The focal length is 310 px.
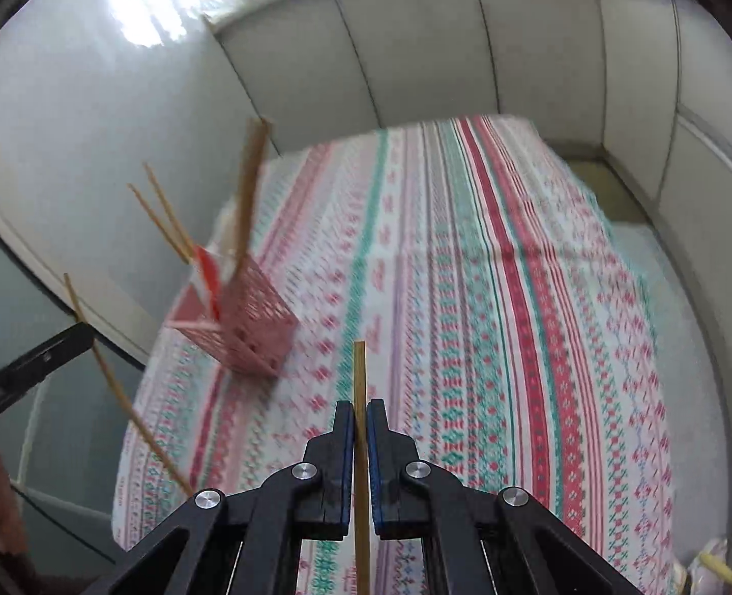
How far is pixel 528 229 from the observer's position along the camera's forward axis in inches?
12.79

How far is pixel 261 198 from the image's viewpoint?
559 millimetres

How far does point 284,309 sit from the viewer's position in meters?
0.309

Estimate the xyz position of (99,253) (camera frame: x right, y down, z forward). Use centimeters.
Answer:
(-51.4, -10.3, 44.2)

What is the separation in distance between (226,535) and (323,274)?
12.81 inches

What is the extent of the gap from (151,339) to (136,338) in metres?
0.031

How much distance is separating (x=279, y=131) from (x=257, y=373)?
39.90 inches

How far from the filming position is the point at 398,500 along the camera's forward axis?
62 mm

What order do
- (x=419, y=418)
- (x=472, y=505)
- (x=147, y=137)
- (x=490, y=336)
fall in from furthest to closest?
(x=147, y=137) → (x=490, y=336) → (x=419, y=418) → (x=472, y=505)

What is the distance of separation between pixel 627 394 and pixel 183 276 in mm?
830

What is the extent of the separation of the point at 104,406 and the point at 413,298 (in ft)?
1.579

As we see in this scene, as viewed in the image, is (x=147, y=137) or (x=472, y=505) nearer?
(x=472, y=505)

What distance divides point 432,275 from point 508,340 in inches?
4.15

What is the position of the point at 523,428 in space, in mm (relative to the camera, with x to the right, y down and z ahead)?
(122, 98, 205)

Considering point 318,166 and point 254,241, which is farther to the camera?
point 318,166

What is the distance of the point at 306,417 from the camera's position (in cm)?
26.4

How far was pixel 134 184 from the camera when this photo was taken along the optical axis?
52.0cm

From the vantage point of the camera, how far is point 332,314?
12.86 inches

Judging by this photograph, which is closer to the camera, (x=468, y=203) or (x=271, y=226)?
(x=468, y=203)

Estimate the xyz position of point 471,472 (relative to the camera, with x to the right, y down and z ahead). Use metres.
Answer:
(0.080, 0.128, 0.198)

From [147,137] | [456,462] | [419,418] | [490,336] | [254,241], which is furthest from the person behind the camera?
[147,137]

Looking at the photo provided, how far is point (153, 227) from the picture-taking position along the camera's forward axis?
1.910 ft

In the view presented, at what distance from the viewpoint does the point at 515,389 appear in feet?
0.742
